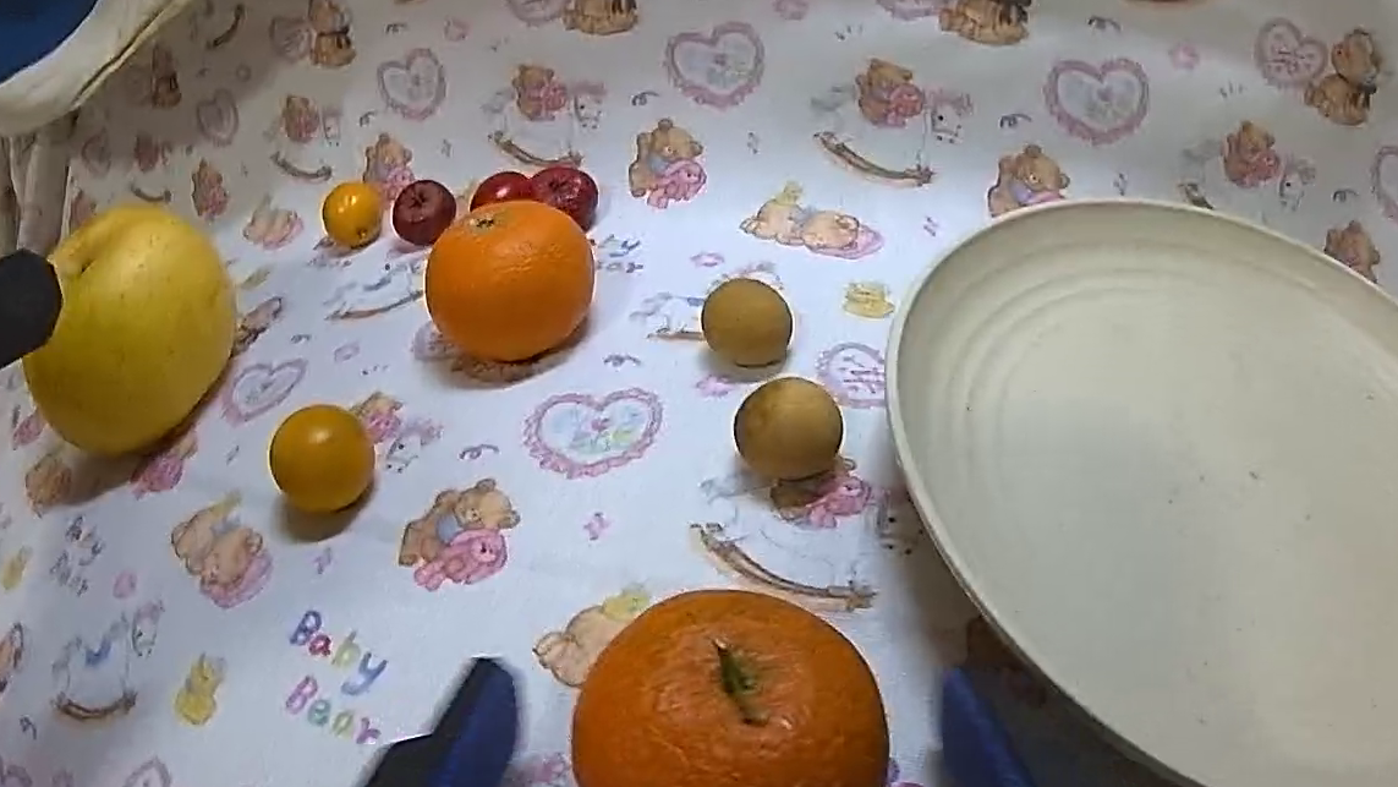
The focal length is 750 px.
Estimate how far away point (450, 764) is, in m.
0.088
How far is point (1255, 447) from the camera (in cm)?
16.1
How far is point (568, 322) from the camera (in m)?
0.208
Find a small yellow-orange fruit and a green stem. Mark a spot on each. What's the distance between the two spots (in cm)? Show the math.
Small yellow-orange fruit: at (354, 213), depth: about 27.2 cm
Green stem: at (734, 668), depth: about 10.3 cm
Gap across the image: about 20.7 cm
Depth gap = 27.2 - 10.3 = 16.9 cm
Distance = sqrt(gap across the image^2 + depth gap^2) = sqrt(20.7^2 + 16.9^2) = 26.7 cm
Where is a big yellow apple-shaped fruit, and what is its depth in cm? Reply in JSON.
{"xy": [129, 328], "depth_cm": 17.4}
